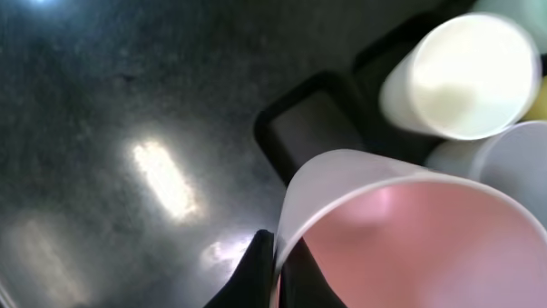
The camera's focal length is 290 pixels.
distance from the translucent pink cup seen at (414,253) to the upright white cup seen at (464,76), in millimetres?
Approximately 132 millimetres.
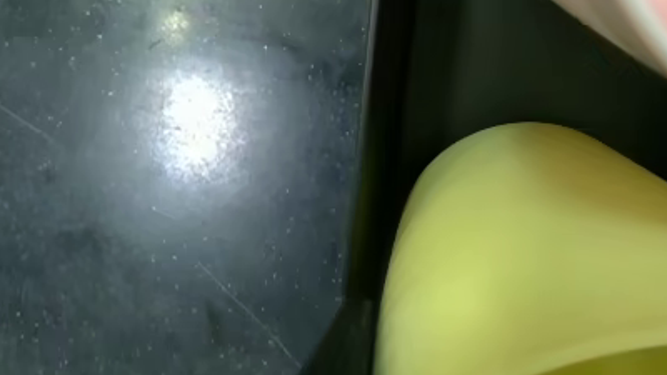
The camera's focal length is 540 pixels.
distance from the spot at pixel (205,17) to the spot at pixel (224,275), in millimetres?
Approximately 69 millimetres.
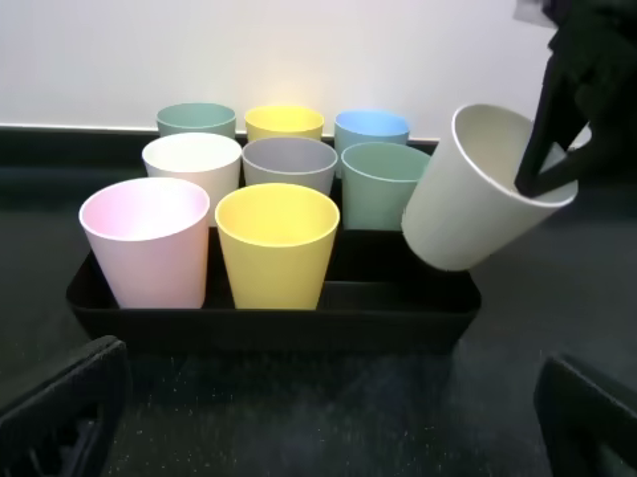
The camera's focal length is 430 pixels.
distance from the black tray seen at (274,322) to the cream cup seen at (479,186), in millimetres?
Approximately 141 millimetres.
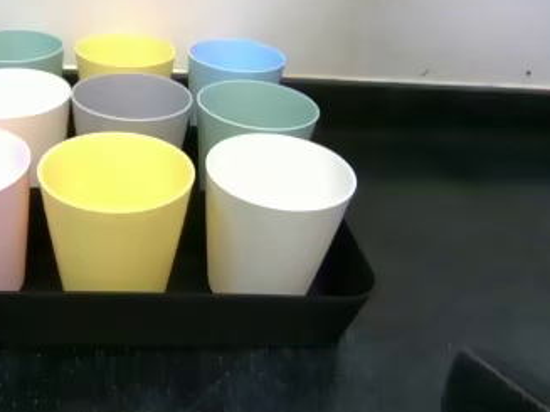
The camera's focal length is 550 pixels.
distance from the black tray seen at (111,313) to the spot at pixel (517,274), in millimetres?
Approximately 272 millimetres.
